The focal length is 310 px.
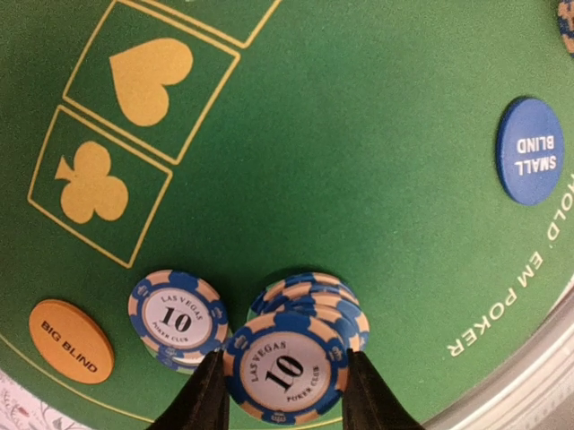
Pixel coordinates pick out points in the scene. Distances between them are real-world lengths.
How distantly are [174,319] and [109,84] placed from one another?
9.0cm

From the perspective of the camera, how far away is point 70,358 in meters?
0.113

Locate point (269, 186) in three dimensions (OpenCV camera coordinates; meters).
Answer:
(-0.005, -0.008, 0.103)

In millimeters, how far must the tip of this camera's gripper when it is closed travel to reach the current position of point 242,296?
32

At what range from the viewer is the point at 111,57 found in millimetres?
87

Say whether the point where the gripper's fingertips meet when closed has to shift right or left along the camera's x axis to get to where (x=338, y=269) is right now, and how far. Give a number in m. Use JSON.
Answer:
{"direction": "right", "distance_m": 0.020}

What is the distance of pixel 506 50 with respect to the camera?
0.094m

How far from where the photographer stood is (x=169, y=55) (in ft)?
0.291

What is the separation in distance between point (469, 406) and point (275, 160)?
0.212 m

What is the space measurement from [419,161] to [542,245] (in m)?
0.093

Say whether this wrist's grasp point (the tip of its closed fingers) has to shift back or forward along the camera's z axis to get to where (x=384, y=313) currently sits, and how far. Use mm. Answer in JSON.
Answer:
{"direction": "forward", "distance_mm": 26}

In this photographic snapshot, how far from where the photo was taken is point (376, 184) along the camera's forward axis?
10.5 centimetres

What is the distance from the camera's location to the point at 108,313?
0.365 ft

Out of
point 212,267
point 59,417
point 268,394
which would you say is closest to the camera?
point 268,394

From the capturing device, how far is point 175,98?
0.093 m

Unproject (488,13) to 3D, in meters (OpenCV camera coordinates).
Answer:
(0.085, -0.083, 0.090)

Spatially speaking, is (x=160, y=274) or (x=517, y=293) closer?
(x=160, y=274)

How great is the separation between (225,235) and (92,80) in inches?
2.97

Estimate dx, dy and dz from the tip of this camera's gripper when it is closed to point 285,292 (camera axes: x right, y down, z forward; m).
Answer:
(0.000, -0.024, 0.010)

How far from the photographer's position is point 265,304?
0.350 feet

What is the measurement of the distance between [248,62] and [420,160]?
70mm

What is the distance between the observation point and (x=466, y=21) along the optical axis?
9.1 cm

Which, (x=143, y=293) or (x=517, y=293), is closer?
(x=143, y=293)

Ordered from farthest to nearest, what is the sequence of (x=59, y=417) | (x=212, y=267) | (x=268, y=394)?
(x=59, y=417)
(x=212, y=267)
(x=268, y=394)

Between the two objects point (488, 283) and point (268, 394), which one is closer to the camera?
point (268, 394)

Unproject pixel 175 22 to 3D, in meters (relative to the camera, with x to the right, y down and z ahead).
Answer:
(-0.037, -0.064, 0.086)

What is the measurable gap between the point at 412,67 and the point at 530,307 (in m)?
0.146
